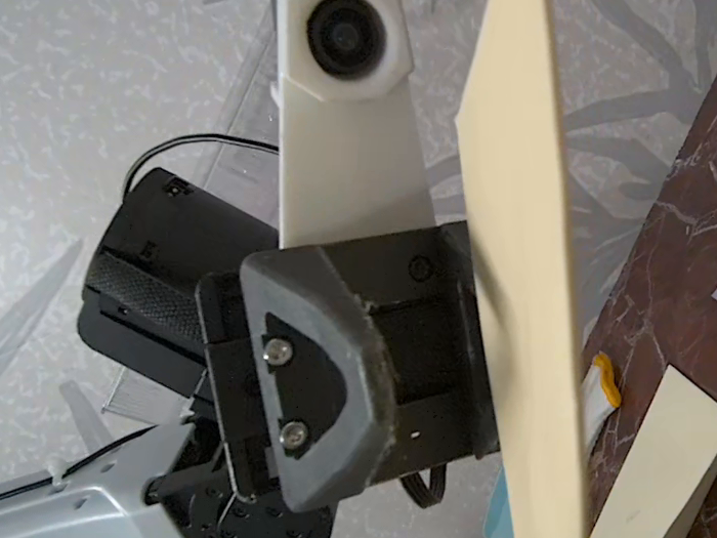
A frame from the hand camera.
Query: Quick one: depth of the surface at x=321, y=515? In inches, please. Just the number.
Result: 12.2
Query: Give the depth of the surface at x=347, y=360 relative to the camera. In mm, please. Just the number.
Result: 151
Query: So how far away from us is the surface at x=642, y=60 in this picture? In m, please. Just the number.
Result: 0.667
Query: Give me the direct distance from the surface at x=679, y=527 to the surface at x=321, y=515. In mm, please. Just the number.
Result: 218
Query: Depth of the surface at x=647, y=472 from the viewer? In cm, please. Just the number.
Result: 45.9
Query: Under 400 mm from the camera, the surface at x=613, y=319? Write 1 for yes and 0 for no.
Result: 0
